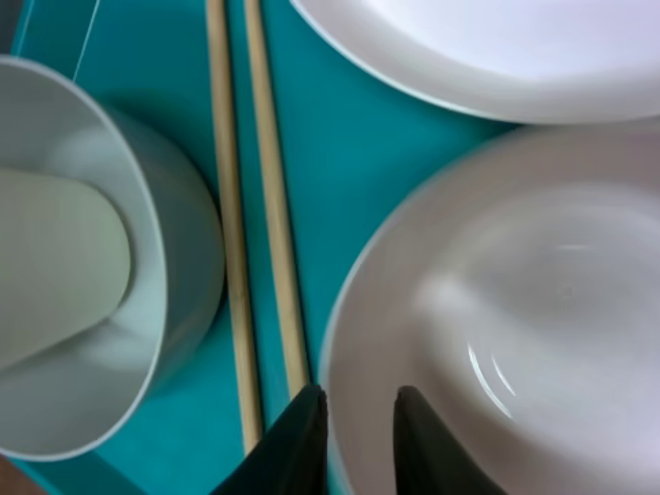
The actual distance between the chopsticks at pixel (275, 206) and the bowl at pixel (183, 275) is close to 4 cm.
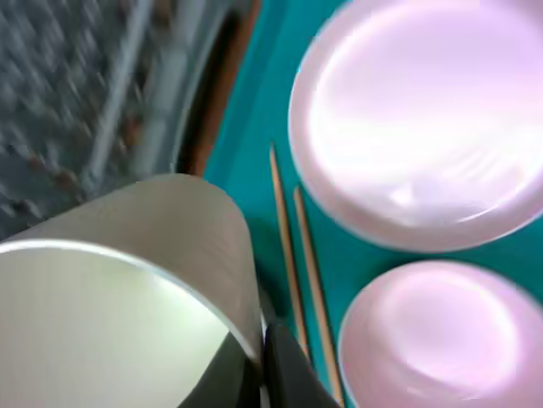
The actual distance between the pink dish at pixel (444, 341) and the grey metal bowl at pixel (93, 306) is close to 23 cm.
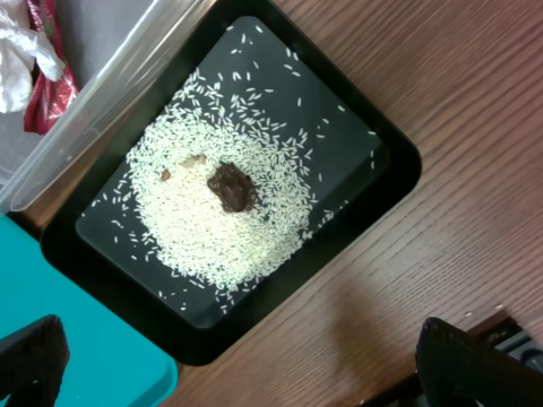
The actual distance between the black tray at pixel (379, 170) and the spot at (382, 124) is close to 4 cm.
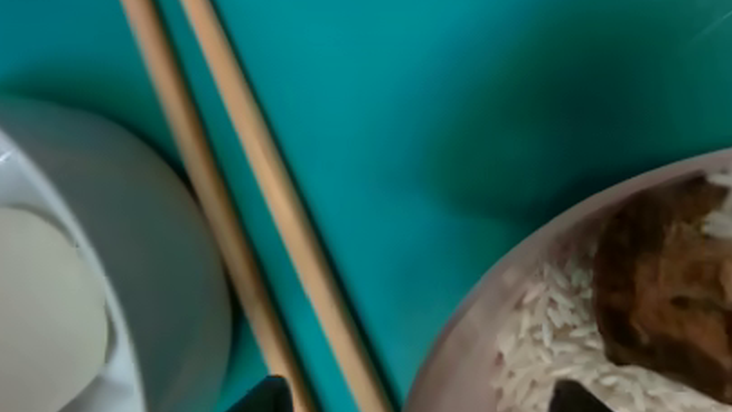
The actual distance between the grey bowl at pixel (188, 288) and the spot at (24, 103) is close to 5 cm.
